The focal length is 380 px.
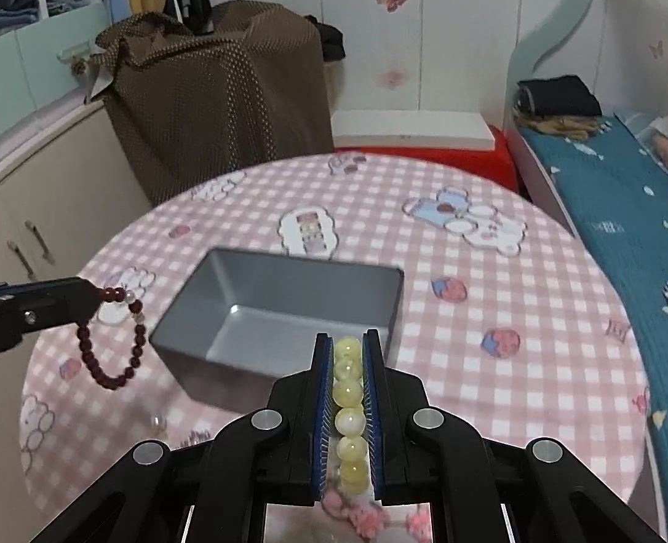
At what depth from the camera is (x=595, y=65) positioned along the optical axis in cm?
116.8

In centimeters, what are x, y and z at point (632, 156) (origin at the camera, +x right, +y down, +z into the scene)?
(111.6, -41.8, 105.1)

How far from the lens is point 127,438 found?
23.3 centimetres

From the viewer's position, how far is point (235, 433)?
74mm

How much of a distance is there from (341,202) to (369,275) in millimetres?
197

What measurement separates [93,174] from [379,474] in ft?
3.54

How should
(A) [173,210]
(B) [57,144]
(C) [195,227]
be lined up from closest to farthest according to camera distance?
(C) [195,227] → (A) [173,210] → (B) [57,144]

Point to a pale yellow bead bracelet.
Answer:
(350, 401)

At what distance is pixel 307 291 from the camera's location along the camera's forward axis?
28.0 centimetres

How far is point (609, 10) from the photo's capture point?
980 millimetres

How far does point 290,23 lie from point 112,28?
55.8cm

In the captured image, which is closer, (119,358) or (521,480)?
(521,480)

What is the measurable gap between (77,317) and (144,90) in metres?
0.94

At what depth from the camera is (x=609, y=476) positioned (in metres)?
0.17

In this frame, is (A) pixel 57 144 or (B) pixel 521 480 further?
(A) pixel 57 144

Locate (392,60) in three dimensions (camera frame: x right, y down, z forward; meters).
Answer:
(0.237, -0.869, 1.389)

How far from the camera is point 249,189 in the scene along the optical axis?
473 millimetres

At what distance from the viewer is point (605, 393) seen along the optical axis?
0.22 meters
